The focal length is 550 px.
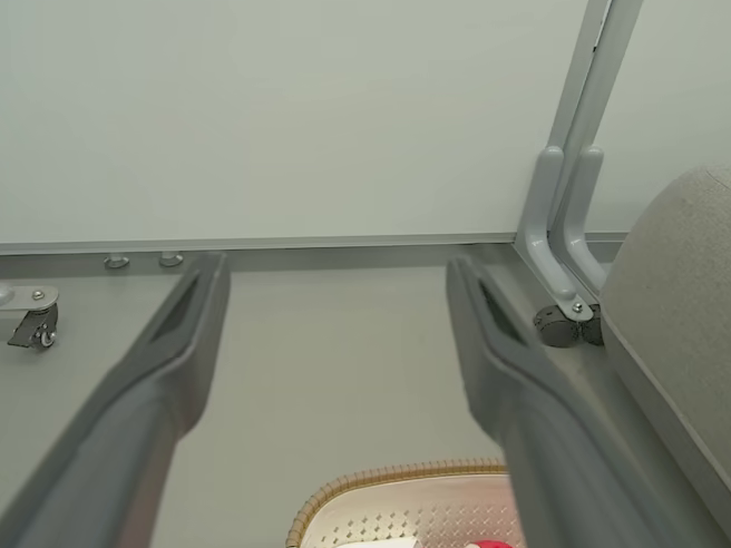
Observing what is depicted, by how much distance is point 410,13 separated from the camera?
27.18 inches

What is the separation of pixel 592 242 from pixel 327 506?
730 millimetres

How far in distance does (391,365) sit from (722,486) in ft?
1.25

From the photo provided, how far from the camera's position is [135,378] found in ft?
0.26

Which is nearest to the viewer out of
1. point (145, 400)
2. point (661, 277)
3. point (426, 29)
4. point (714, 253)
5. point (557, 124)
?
point (145, 400)

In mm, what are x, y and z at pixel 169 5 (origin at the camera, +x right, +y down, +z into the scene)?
(-233, -324, 623)

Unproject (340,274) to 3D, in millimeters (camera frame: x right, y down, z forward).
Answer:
(-40, 0, 921)

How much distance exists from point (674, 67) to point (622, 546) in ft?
3.03

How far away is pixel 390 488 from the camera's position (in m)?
0.47

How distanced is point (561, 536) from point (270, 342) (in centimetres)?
73.1

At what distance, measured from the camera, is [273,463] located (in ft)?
2.07

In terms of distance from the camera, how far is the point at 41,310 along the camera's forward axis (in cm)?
68.8

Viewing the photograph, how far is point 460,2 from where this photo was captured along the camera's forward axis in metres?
0.69

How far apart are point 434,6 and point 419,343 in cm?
46.1

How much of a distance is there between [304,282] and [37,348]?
0.40 meters

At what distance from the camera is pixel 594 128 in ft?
2.77

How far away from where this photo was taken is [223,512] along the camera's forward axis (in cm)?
57.8

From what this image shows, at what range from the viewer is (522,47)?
0.75 metres

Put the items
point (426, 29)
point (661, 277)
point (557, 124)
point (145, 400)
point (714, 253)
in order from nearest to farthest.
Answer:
1. point (145, 400)
2. point (714, 253)
3. point (661, 277)
4. point (426, 29)
5. point (557, 124)

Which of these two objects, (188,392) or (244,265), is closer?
(188,392)

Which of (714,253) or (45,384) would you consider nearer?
(714,253)

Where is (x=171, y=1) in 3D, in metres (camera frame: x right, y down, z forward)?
(-0.231, -0.327, 0.620)

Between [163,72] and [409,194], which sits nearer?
[163,72]
